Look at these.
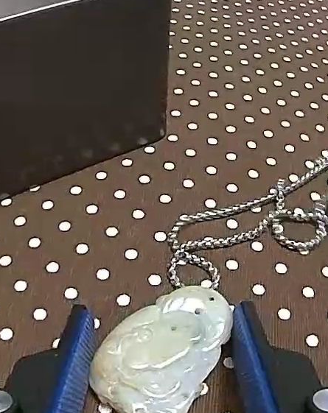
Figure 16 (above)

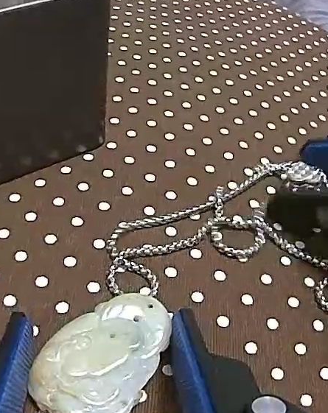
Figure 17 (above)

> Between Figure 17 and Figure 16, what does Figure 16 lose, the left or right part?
right
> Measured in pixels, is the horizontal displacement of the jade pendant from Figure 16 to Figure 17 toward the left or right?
left
